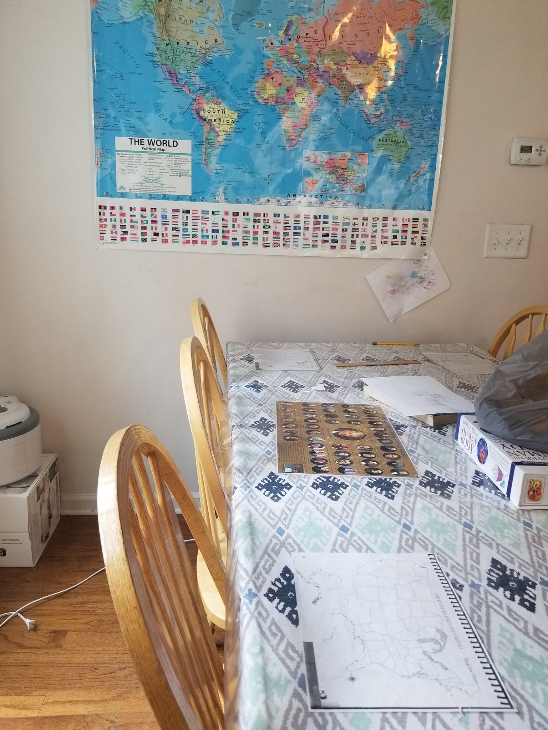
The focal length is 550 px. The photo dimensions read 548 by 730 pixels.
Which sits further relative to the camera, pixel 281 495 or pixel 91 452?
pixel 91 452

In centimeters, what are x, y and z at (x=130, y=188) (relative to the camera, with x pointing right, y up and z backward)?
(-49, 61, -188)

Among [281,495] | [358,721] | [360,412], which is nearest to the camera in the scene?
[358,721]

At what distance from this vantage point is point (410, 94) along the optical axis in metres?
1.89

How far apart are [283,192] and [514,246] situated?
2.91 ft

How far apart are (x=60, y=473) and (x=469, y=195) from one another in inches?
73.5

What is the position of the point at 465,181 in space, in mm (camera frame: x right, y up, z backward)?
(694, 667, -1983)

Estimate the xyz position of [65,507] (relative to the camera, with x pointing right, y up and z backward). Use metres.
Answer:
(-0.82, -0.56, -2.14)

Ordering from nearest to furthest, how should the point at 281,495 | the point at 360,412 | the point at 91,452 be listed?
the point at 281,495 → the point at 360,412 → the point at 91,452

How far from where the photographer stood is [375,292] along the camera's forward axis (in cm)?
205

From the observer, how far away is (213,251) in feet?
6.42

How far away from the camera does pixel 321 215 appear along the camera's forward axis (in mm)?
1958

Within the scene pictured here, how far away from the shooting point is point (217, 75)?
183cm

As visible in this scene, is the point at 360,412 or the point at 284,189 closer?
the point at 360,412

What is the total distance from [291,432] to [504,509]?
0.44 m

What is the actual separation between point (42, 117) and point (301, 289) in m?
1.05

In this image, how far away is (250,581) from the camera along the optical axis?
676 millimetres

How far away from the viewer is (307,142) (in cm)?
190

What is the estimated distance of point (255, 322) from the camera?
205cm

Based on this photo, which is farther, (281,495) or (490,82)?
(490,82)

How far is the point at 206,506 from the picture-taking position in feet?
3.92

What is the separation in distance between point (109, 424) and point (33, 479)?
14.2 inches

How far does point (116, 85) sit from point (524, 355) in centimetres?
154
